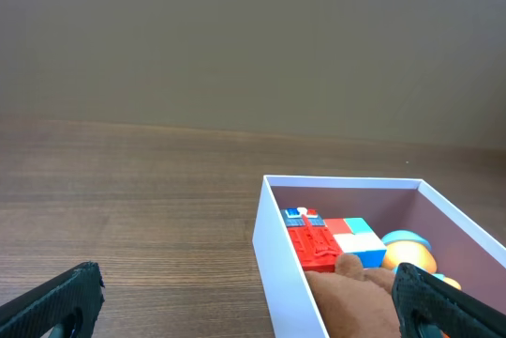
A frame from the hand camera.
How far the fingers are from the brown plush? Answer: About 14.6 centimetres straight-line.
